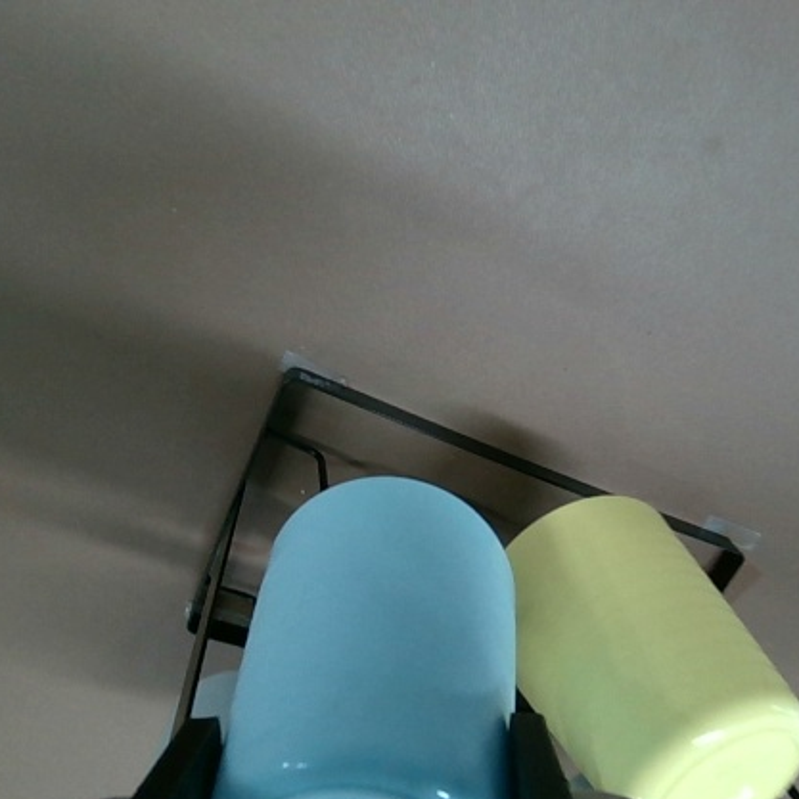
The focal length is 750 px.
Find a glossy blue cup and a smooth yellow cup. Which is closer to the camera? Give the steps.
Glossy blue cup: at (368, 707), depth ≈ 13.1 cm
Smooth yellow cup: at (660, 662), depth ≈ 20.5 cm
Comparison: 13.1 < 20.5
Answer: glossy blue cup
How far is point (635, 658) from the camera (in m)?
0.21
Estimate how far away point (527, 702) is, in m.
0.23
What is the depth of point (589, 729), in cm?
20.9
